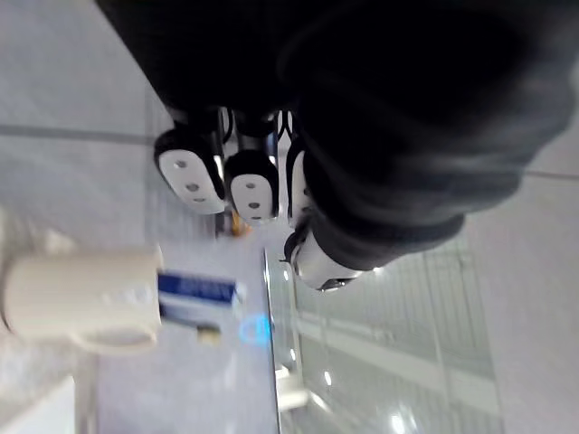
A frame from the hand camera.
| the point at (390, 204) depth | 2.7 inches |
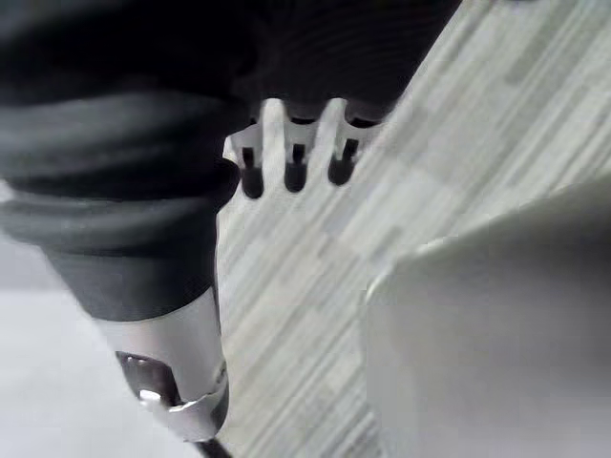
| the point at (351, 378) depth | 21.5 inches |
